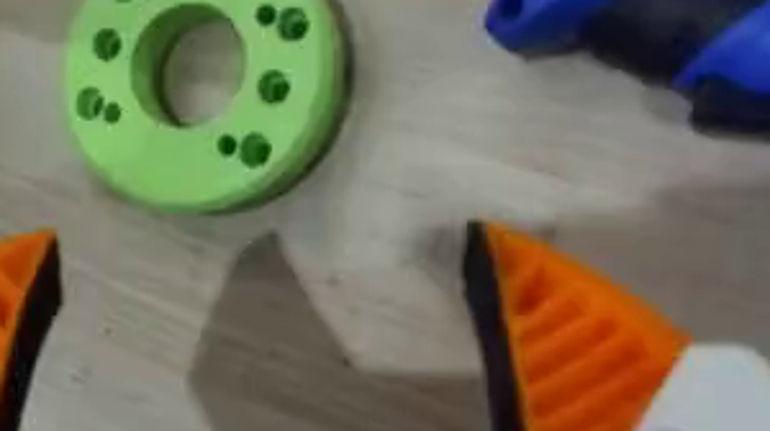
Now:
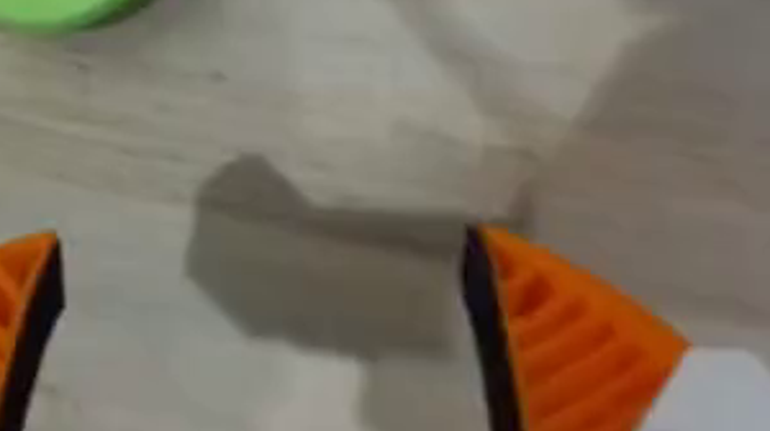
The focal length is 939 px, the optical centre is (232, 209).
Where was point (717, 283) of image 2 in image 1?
out of view
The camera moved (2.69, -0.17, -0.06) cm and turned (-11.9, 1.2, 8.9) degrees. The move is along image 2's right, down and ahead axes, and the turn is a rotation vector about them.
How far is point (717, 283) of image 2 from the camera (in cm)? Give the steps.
Match in image 1: out of view, so can't triangulate
Depth by eye ≈ 25.2 cm
